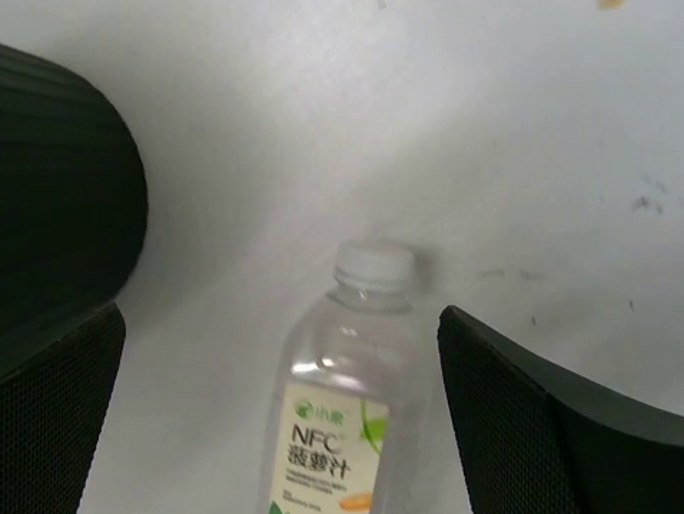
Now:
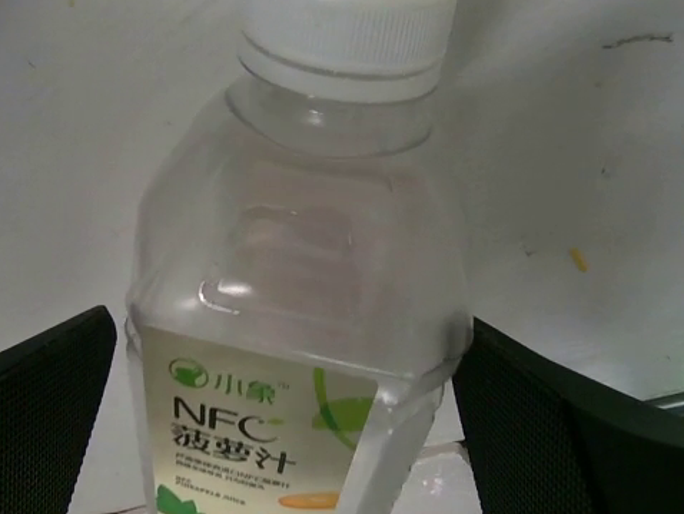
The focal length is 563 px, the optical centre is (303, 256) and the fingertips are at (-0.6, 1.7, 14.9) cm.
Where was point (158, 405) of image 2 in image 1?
[284, 433]
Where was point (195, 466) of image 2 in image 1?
[296, 479]
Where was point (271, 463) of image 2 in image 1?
[338, 470]
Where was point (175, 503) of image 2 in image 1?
out of view
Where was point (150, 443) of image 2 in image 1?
[273, 467]
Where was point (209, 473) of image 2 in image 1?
[303, 484]
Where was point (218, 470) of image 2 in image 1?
[308, 480]
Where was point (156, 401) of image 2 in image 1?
[284, 430]
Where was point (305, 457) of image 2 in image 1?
[355, 463]
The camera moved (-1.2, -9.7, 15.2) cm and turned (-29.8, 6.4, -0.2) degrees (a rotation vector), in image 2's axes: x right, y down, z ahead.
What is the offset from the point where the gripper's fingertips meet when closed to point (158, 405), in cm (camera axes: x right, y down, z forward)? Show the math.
In image 1: (284, 433)
Lens distortion: small
With the camera's turn undone = (284, 433) rotated by (29.8, -6.4, 0.2) degrees = (220, 133)
Parallax in y = 133 - 405 = -272 px
Pixels from centre = 133 - 256 = -123 px
Depth = (focal length · move down - pixels from centre · move ahead) / parallax = (563 · (-9.7) - (-123) · 15.2) / (-272) = (-5461.1 - (-1869.6)) / (-272) = -3591.5 / (-272) = 13.2 cm
Right of the camera = (x - centre x) · depth / focal length = (158 - 303) · 13.2 / 563 = -3.4 cm
Down from the camera = (y - centre y) · depth / focal length = (405 - 256) · 13.2 / 563 = 3.5 cm
Offset = (right, down, depth) - fingertips = (-3.4, 3.5, 13.2) - (-0.6, 1.7, 14.9) = (-2.8, 1.8, -1.7) cm
Between the fingers? maybe
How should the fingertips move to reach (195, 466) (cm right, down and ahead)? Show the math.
In image 1: (296, 479)
Lens distortion: small
With the camera's turn undone = (296, 479) rotated by (29.8, -6.4, 0.2) degrees = (233, 175)
Parallax in y = 175 - 466 = -291 px
Pixels from centre = 175 - 256 = -81 px
Depth = (focal length · move down - pixels from centre · move ahead) / parallax = (563 · (-9.7) - (-81) · 15.2) / (-291) = (-5461.1 - (-1231.2)) / (-291) = -4229.9 / (-291) = 14.5 cm
Right of the camera = (x - centre x) · depth / focal length = (195 - 303) · 14.5 / 563 = -2.8 cm
Down from the camera = (y - centre y) · depth / focal length = (466 - 256) · 14.5 / 563 = 5.4 cm
Offset = (right, down, depth) - fingertips = (-2.8, 5.4, 14.5) - (-0.6, 1.7, 14.9) = (-2.2, 3.7, -0.4) cm
Between the fingers? no
